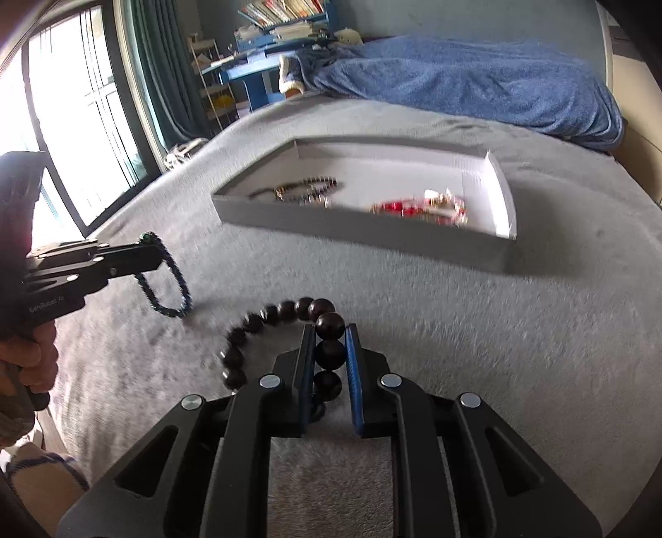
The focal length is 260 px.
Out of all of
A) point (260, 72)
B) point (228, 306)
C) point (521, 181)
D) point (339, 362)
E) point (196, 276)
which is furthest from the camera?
point (260, 72)

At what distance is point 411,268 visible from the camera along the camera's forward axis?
0.186 m

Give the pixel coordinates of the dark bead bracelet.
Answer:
(329, 352)

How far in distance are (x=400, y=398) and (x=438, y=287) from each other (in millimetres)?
119

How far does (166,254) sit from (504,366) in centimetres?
24.0

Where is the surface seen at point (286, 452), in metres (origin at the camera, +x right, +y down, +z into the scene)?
(-0.021, 0.093, 0.106)

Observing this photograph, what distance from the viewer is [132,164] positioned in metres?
1.478

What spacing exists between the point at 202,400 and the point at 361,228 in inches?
6.49

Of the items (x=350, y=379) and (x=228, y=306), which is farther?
(x=228, y=306)

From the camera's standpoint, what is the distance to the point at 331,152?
35.6 centimetres

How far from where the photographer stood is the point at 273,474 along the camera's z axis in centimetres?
9.8

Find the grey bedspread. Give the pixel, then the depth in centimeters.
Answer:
(496,331), 13.7 centimeters

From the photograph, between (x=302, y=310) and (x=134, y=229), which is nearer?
(x=302, y=310)

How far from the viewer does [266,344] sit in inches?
6.18

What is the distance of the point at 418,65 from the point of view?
66.9 cm

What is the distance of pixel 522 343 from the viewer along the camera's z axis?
0.126m

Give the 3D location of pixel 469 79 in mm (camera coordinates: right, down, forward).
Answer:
(485, -659, 582)

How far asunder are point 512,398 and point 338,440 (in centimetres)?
10.1

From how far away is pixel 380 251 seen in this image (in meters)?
0.205
